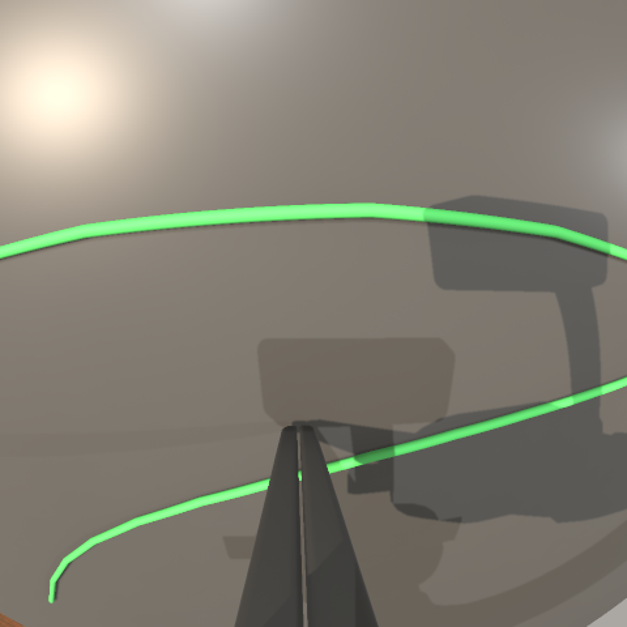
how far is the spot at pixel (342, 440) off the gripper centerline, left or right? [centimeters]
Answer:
Close to 1.7 cm to the right.
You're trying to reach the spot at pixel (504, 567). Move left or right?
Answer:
Should be right.
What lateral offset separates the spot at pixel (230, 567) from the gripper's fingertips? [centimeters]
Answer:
3.3 cm to the left, more or less.
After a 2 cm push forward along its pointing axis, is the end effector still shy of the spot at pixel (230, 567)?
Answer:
nope
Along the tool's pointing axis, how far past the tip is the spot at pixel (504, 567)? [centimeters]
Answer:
1.4 cm forward.
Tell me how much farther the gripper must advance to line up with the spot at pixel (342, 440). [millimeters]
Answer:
Roughly 5 mm.
